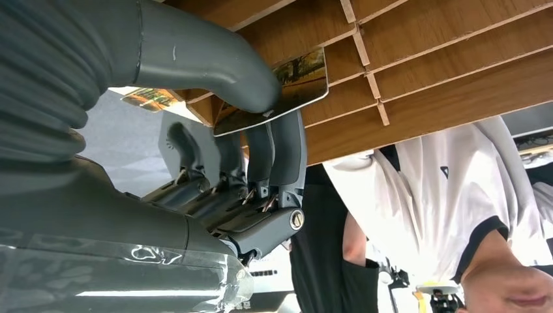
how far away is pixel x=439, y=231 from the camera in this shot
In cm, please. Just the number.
46.5

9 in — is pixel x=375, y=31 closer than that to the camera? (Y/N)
Y.

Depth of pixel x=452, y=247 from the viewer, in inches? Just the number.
18.5

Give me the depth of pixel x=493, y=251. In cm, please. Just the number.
46.1

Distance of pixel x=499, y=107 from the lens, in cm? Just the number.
15.4

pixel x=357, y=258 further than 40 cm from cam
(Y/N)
Y.

